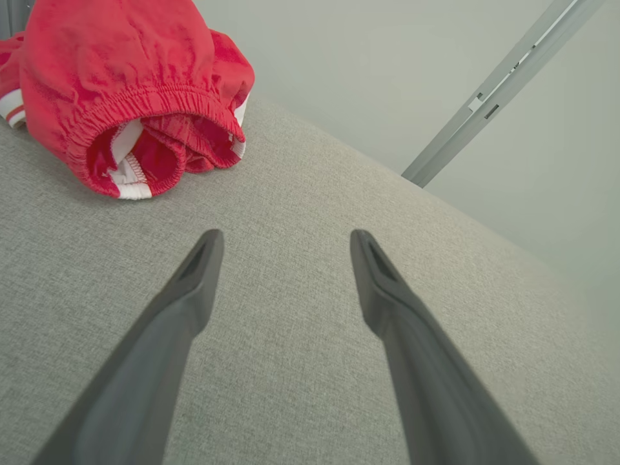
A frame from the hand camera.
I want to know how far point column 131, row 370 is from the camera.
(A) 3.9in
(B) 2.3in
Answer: (B)
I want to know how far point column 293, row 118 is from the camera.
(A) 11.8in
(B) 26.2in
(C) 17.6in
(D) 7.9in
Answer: (C)
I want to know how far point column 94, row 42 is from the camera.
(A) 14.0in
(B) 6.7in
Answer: (B)
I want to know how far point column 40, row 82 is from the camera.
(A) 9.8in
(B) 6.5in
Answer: (B)
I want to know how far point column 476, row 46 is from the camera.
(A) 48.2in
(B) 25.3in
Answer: (B)
